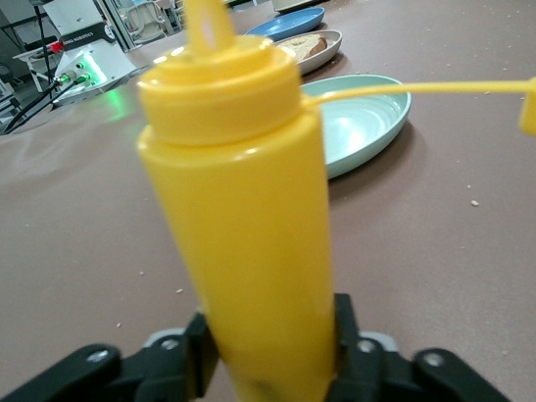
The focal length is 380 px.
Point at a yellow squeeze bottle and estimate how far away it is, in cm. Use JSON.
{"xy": [230, 144], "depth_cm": 7.4}
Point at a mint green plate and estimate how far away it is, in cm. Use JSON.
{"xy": [361, 125], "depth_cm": 35.9}
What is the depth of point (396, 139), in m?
0.33
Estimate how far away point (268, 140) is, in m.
0.07
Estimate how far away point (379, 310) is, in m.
0.20
